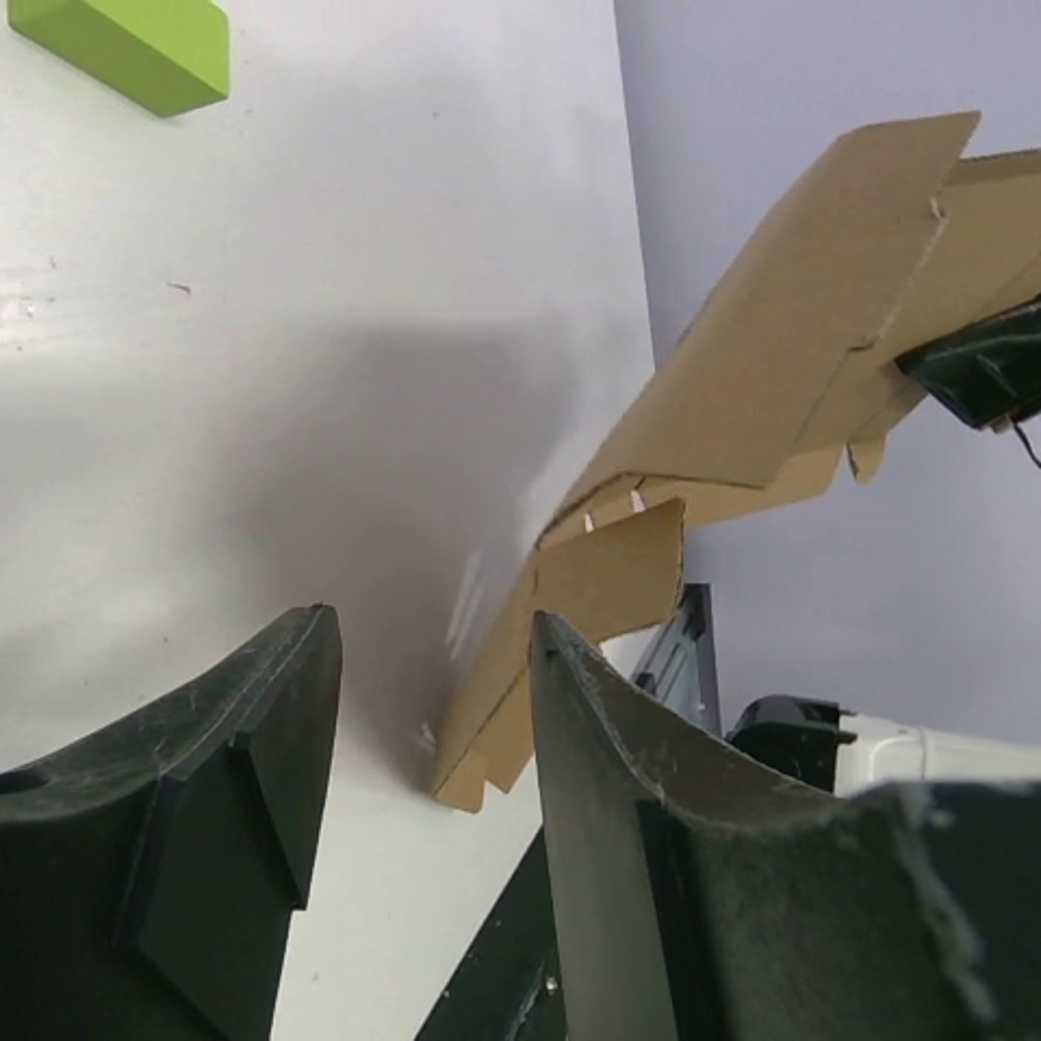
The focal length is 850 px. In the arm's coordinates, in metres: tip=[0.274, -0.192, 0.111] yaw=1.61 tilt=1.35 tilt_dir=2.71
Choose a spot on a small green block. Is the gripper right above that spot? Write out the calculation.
Small green block: at (126, 44)
Spot straight below the gripper: (19, 628)
Error right in the picture ~ -0.001 m
Error up in the picture ~ 0.145 m
Picture right, in the arm's axes = (cos(yaw), sin(yaw)) = (cos(1.61), sin(1.61)) = (-0.039, 0.999)
Picture up, in the arm's axes = (-sin(yaw), cos(yaw)) = (-0.999, -0.039)
Move = error right * picture right + error up * picture up = -0.001 * (-0.039, 0.999) + 0.145 * (-0.999, -0.039) = (-0.145, -0.007) m
Goal = tip + move = (0.274, -0.192) + (-0.145, -0.007) = (0.129, -0.199) m
Length of the move = sqrt((-0.145)**2 + (-0.007)**2) = 0.145 m
Lined up (within 0.02 m)? 0.145 >= 0.02, so no
